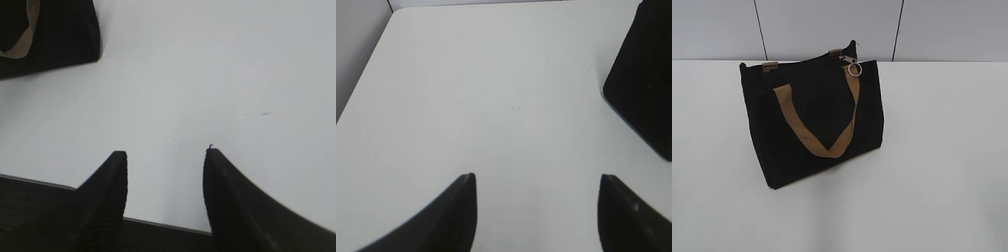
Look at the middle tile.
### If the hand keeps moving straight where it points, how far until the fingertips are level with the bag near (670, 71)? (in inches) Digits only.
10.7

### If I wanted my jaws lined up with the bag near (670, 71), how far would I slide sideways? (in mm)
171 to the right

